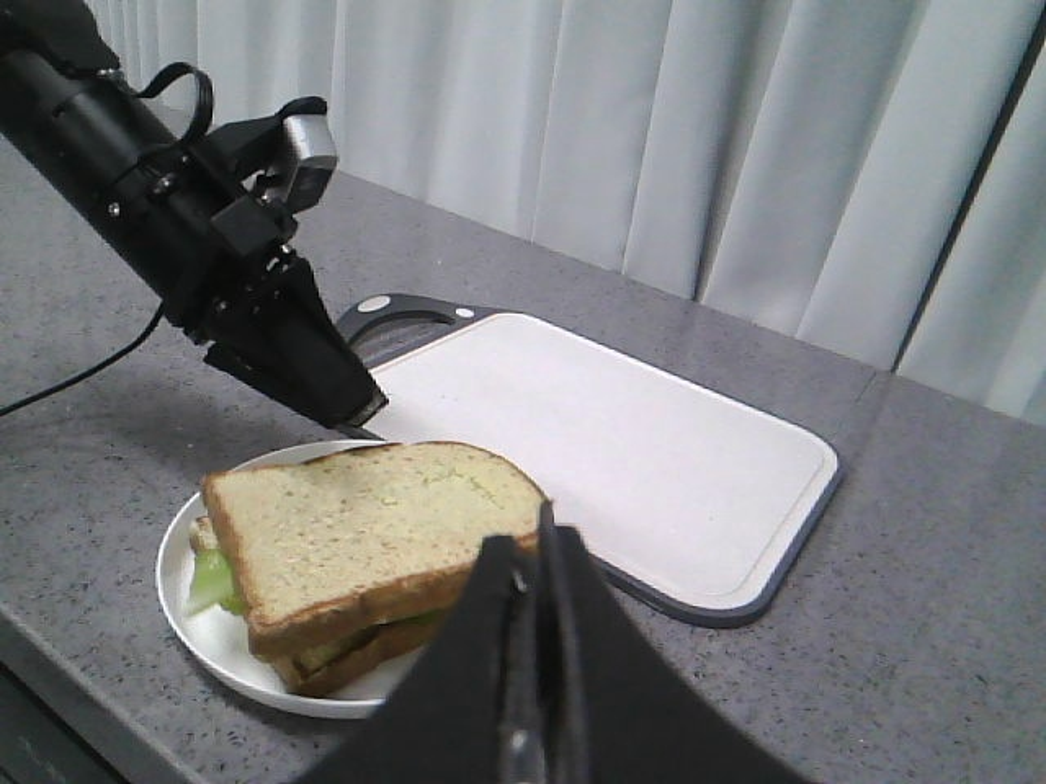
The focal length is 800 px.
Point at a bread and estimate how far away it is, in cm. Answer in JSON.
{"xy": [347, 546], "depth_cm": 32.8}
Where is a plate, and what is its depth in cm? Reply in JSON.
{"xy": [213, 632], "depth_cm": 34.9}
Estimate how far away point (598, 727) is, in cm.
6.8
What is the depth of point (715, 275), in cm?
79.6
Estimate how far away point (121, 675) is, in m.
0.337
